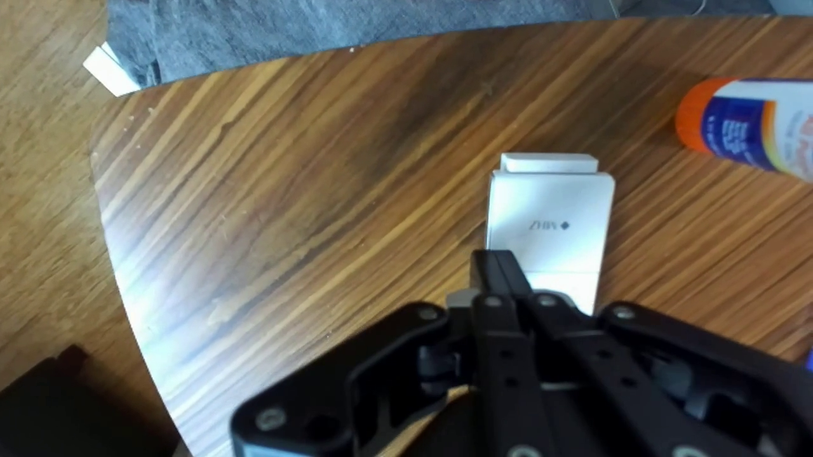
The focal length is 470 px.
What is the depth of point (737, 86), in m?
0.15
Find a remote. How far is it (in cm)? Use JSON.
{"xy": [551, 212], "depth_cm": 16.7}
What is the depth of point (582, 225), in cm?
16.8
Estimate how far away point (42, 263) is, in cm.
123.9
